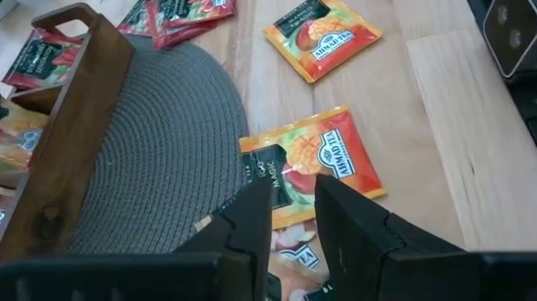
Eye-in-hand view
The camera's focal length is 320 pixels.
1. A curtain drawn sideways across the camera's view hides the orange tea sachet @ (322, 32) sooner than the red sachet @ (202, 2). Was it drawn from the left or right?
(A) right
(B) left
A
2. In a horizontally mirrored copy of this shot, the orange tea sachet @ (322, 32) sits on which side of the red sachet @ (202, 2), left or right?
(A) right
(B) left
B
